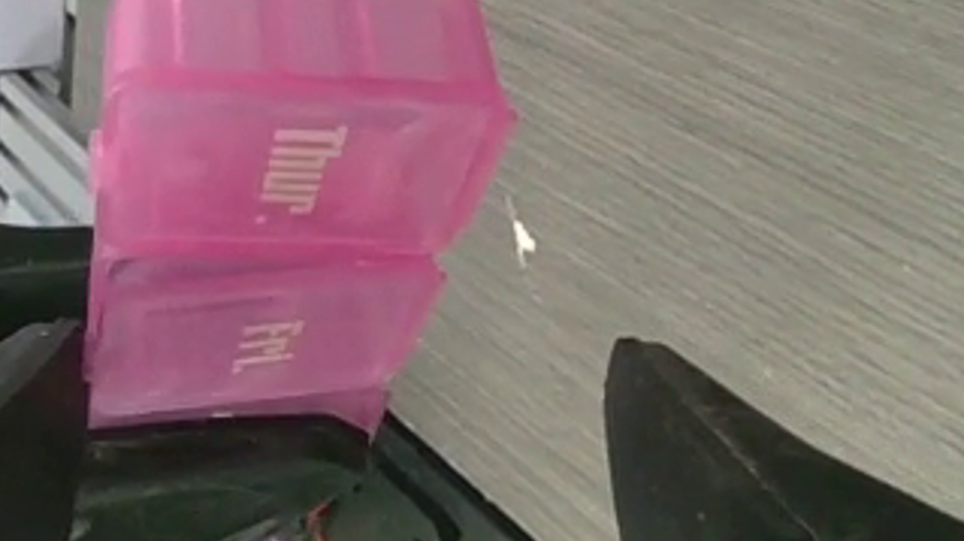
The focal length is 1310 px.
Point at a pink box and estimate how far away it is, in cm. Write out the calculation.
Location: (306, 116)
Endpoints: (104, 98), (503, 98)
Apparent size = 503 - 104 = 399 px
Real size ≈ 3.8 cm
Distance = focal length * real size / apparent size = 1310 * 3.8 / 399 = 12.5 cm
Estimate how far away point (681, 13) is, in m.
0.358
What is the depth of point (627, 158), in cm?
38.3
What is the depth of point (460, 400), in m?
0.465
